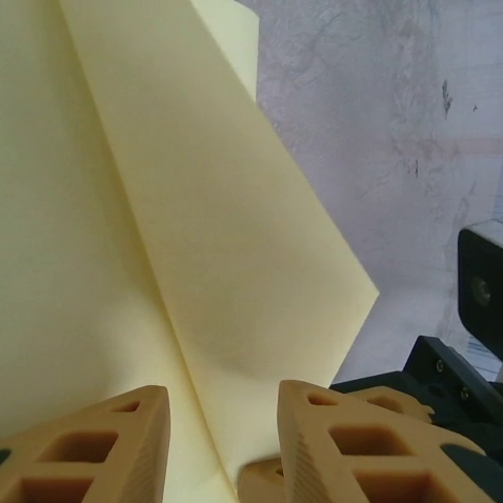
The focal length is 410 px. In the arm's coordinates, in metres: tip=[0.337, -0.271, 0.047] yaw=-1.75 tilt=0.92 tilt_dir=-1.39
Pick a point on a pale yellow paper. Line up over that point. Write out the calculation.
Pale yellow paper: at (268, 295)
Spot straight below the gripper: (137, 363)
Gap right in the image ≈ 0.027 m
Gap up in the image ≈ 0.018 m
Image right, in the arm's axes = (cos(yaw), sin(yaw)) = (cos(-1.75), sin(-1.75)) = (-0.178, -0.984)
Image up, in the arm's axes = (-sin(yaw), cos(yaw)) = (0.984, -0.178)
Move = gap right · image right + gap up · image up = 0.027 · (-0.178, -0.984) + 0.018 · (0.984, -0.178) = (0.013, -0.030) m
Target = tip + move = (0.337, -0.271) + (0.013, -0.030) = (0.350, -0.301) m
Distance to move = √(0.013² + (-0.030)²) = 0.033 m
Lined up before the move (within 0.02 m)? 0.033 ≥ 0.02, so no
